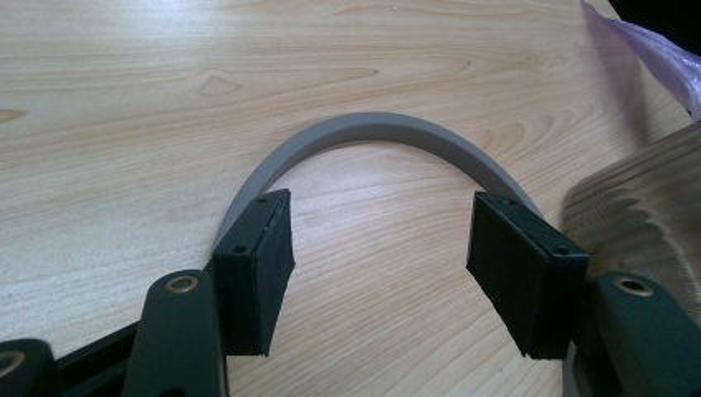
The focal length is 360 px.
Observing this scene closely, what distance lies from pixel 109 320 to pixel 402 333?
11.6cm

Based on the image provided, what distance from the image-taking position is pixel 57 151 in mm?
131

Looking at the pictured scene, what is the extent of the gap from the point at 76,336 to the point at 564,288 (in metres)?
0.139

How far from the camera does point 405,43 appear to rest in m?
0.254

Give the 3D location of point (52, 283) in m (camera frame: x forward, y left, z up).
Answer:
(0.116, 0.097, -0.028)

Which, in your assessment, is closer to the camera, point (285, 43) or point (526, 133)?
point (285, 43)

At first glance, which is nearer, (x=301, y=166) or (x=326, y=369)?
(x=326, y=369)

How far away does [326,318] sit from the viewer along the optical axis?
0.498ft

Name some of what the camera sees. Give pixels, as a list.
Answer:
- grey ring (372, 133)

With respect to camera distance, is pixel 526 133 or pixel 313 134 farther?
pixel 526 133

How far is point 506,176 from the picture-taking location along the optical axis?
0.738 ft

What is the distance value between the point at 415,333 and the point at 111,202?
0.456 ft

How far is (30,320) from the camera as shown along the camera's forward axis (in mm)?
110

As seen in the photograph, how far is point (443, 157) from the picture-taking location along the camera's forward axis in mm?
222

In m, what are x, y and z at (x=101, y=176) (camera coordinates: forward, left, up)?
(0.135, 0.094, 0.009)

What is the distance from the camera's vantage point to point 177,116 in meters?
0.157

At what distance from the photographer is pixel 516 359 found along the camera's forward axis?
0.188m
